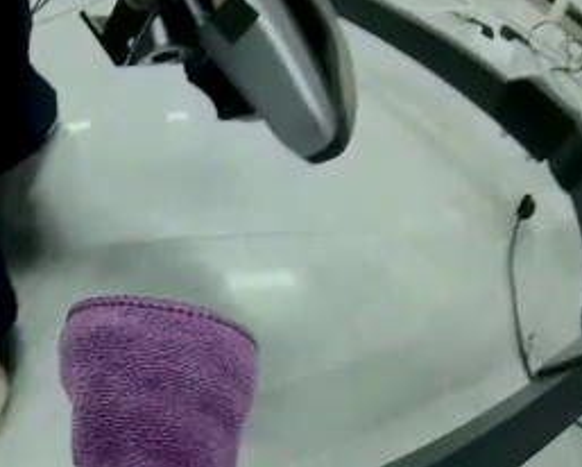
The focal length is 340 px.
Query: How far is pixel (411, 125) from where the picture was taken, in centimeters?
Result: 51.9 centimeters
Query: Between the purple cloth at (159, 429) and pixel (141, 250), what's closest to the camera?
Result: The purple cloth at (159, 429)
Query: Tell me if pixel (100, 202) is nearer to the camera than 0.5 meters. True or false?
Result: True
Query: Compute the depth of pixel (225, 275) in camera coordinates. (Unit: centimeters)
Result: 31.0 centimeters
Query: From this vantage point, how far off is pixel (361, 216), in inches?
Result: 15.3 inches
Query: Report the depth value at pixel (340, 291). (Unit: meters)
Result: 0.328 meters
